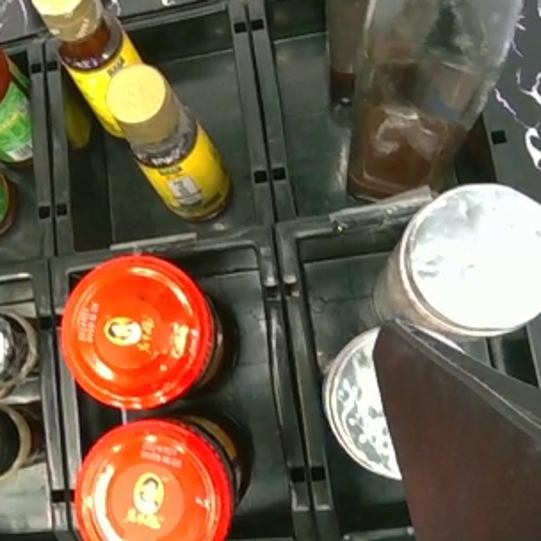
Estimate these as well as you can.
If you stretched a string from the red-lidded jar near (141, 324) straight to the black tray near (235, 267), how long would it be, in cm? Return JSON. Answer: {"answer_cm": 9.8}
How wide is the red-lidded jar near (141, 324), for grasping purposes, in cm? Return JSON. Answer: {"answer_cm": 6.7}
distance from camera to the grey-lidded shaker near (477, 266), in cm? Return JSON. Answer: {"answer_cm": 26.2}
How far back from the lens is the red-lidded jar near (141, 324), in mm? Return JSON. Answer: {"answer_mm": 294}
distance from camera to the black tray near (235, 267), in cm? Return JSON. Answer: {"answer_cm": 37.8}
